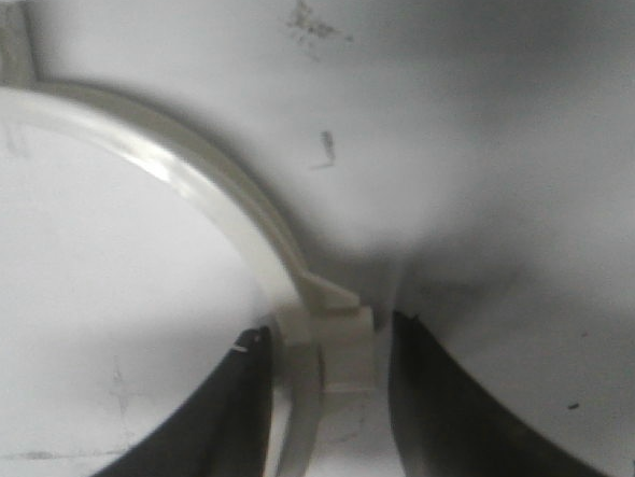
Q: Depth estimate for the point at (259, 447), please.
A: It's roughly 94 millimetres from the lens.
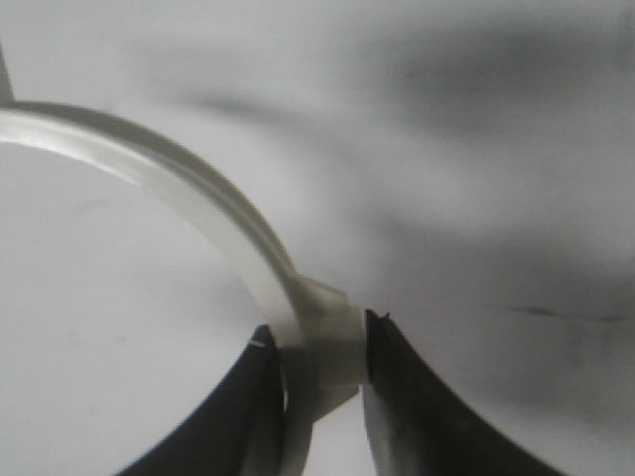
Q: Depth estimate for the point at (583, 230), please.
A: It's roughly 164 millimetres from the lens.
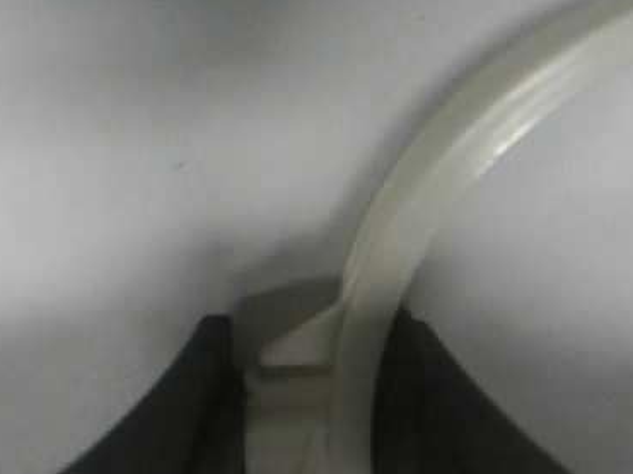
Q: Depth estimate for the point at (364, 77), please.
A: It's roughly 122 millimetres from the lens.
